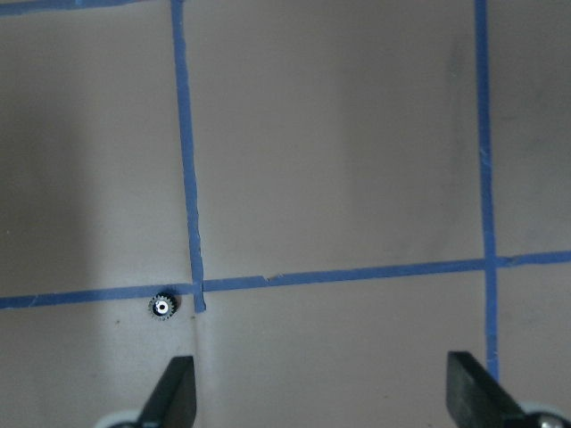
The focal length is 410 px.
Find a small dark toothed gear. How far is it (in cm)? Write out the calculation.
Position in the image: (163, 303)
Opposite edges: (152, 315), (172, 295)
Apparent span = √((172 − 152)² + (315 − 295)²) = 28 px
Actual span ≈ 2.4 cm
Depth = focal length × actual span / apparent span = 410 × 2.4 / 28 = 35.1 cm
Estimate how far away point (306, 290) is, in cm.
35.1
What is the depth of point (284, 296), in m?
0.351
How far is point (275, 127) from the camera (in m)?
0.340
